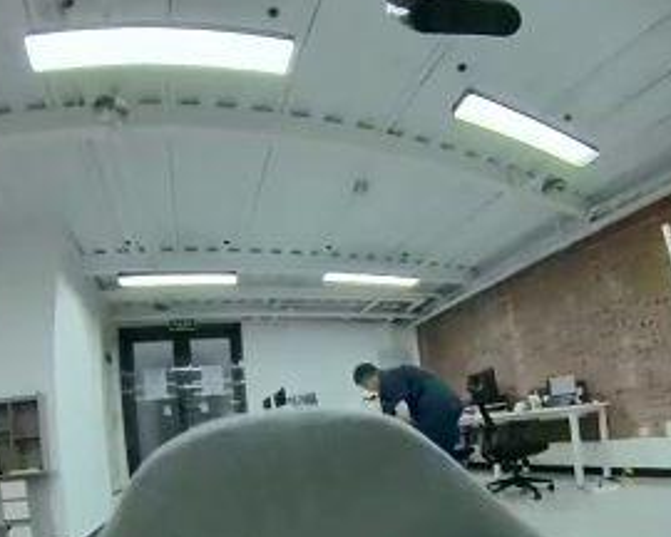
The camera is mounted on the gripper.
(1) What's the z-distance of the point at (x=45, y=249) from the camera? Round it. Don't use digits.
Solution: three hundred seven centimetres
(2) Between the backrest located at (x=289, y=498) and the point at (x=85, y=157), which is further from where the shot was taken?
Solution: the point at (x=85, y=157)
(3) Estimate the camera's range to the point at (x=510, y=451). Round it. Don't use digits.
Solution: two hundred seventy-eight centimetres
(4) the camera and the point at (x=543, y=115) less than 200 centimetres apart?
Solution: no
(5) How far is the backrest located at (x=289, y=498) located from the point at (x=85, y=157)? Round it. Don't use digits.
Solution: three hundred twenty-six centimetres
